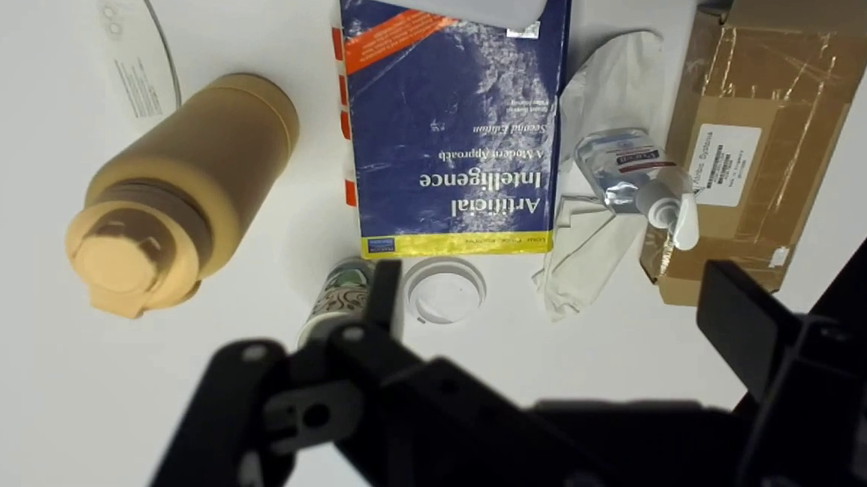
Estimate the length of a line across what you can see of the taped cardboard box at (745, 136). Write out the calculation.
Actual size ≈ 13.9 cm
Edges: (674, 109), (827, 168)
Size in the image = √((827 - 674)² + (168 - 109)²) = 164 px
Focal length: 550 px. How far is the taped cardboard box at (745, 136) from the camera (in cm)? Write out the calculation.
Distance = focal length × actual size / size in the image = 550 × 13.9 / 164 = 46.6 cm
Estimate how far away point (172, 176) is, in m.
0.313
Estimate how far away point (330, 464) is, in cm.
74.2
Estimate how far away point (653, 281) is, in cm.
56.4
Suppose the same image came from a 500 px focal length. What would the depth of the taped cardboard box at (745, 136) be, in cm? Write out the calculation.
Distance = focal length × actual size / size in the image = 500 × 13.9 / 164 = 42.4 cm
